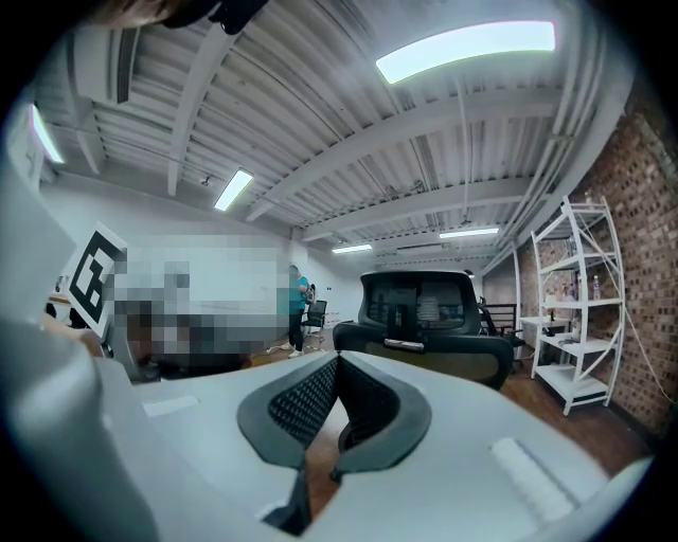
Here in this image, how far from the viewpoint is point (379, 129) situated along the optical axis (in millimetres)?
1414

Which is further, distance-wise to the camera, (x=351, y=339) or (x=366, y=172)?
(x=366, y=172)

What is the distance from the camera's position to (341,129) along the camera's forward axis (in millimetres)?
1592

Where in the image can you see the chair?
[424,319]

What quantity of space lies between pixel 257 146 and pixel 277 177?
67.8cm

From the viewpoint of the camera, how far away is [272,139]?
168.1 centimetres

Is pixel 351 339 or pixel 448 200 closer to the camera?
pixel 351 339

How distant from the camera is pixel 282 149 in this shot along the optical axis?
73.81 inches

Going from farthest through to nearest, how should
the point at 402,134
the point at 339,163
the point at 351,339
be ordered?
1. the point at 339,163
2. the point at 402,134
3. the point at 351,339

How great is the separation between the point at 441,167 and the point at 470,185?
70.2 centimetres

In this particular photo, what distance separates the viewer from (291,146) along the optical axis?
72.26 inches

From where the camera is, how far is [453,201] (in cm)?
229.8

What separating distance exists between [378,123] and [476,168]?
5.689 ft

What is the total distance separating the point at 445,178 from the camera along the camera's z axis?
219.9 cm

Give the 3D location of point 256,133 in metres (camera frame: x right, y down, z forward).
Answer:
(-1.093, -1.765, 1.560)

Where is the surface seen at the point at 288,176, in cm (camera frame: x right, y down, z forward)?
(-87.4, -155.9, 237.6)

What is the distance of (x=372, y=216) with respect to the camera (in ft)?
10.613

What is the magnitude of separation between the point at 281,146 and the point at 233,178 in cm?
79.8
